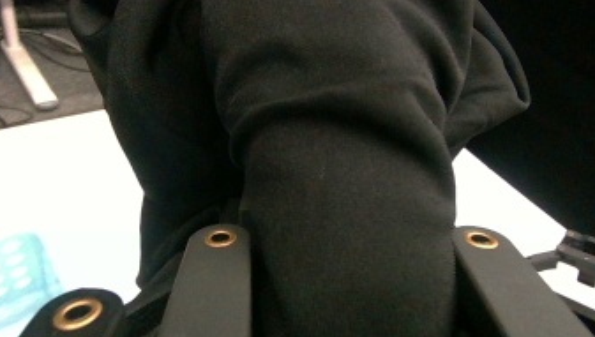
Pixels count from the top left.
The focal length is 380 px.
1. When you look at this picture and think about how far things are from the camera, which would you say is nearer, pixel (90,212) or pixel (101,117)?
pixel (90,212)
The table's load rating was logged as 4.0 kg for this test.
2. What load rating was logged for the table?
4.0 kg
3. What is the direct line distance between the spot at (316,108) and pixel (101,117) (cm)? Number only.
49.0
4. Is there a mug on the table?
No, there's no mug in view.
5. How far is the white table at (25,180) from me, looking through this camera (cm)? Number only.
38.7
6. Estimate depth: the spot at (316,108). Give it in cm. Number only.
7.2
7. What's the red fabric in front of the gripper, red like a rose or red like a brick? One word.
Black
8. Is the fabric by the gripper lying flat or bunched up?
It's bunched up, with folds and creases.
